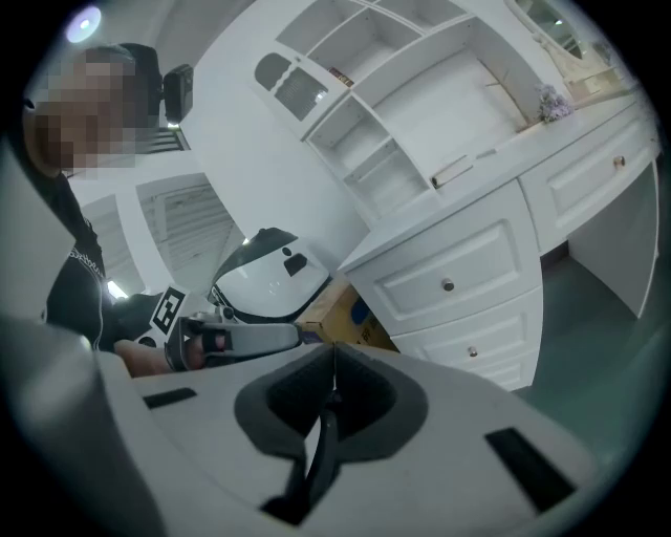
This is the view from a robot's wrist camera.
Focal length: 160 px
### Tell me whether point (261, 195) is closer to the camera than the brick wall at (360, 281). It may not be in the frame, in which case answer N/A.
N/A

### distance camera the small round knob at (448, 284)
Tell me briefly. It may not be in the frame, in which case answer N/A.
27.4 centimetres from the camera.

